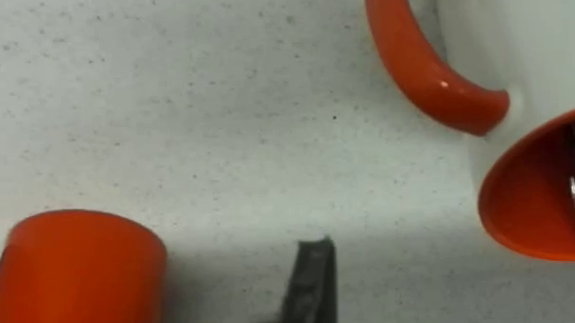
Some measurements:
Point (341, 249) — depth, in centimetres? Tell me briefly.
The camera is separated from point (341, 249) by 40.8 centimetres.
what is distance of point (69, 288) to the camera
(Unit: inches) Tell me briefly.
The estimated depth of point (69, 288) from the camera is 13.8 inches.
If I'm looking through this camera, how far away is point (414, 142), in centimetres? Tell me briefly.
In camera coordinates, point (414, 142) has a depth of 33.0 centimetres.
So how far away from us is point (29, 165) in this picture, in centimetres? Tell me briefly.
The camera is separated from point (29, 165) by 34.7 centimetres.
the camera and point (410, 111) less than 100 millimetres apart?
nope
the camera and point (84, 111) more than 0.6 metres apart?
nope
